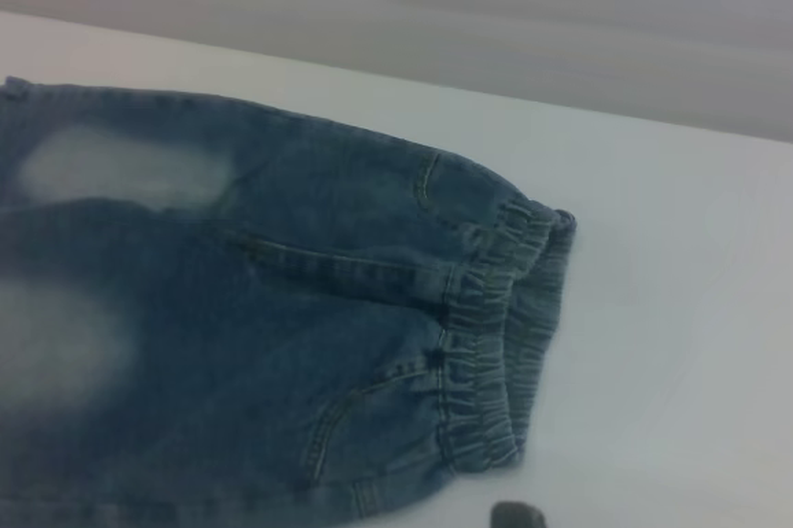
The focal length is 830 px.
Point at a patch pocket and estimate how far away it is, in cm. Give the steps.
Location: (373, 432)
Edge pixels: (310, 444), (438, 406)
Span in the image = √((438 − 310)² + (444 − 406)²) = 134 px
True span ≈ 8.0 cm
Depth = focal length × true span / span in the image = 830 × 8.0 / 134 = 49.6 cm
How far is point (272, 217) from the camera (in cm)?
61.5
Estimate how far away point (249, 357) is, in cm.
52.7
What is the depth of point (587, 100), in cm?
80.2
